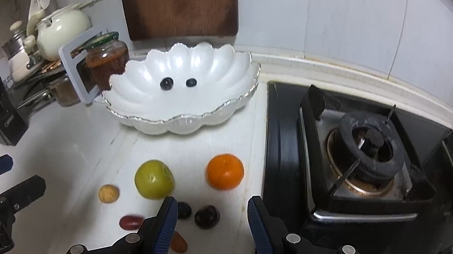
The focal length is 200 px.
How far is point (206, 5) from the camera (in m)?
0.321
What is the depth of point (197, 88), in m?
0.383
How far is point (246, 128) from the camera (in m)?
0.308
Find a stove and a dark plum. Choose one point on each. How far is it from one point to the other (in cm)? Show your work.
Stove: pixel (365, 158), depth ≈ 18.8 cm
Dark plum: pixel (206, 216), depth ≈ 19.7 cm
Gap in the image plane ≈ 20.4 cm
Depth gap = 19.7 − 18.8 = 0.9 cm
Straight-line distance = √(gap in the image plane² + depth gap²) = √(20.4² + 0.9²) = 20.4 cm
